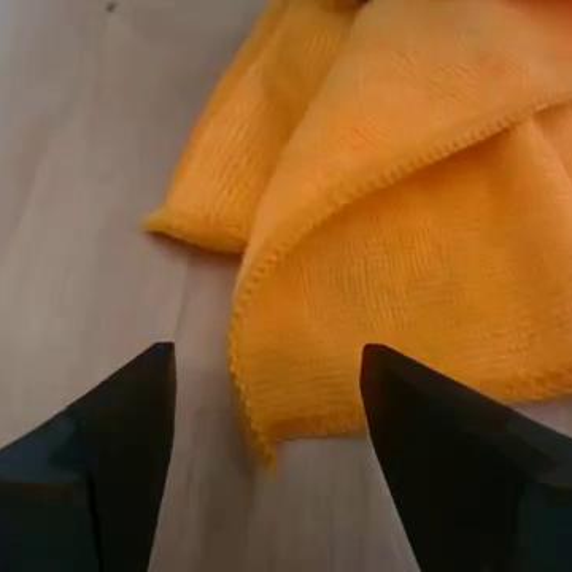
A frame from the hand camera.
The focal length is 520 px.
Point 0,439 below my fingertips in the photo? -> Yes.
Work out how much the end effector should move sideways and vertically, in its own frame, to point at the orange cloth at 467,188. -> Right: 4.9cm; up: 3.4cm.
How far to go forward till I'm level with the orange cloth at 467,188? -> About 3.2cm.
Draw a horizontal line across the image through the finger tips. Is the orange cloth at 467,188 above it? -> Yes.
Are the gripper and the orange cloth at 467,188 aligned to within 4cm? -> No.
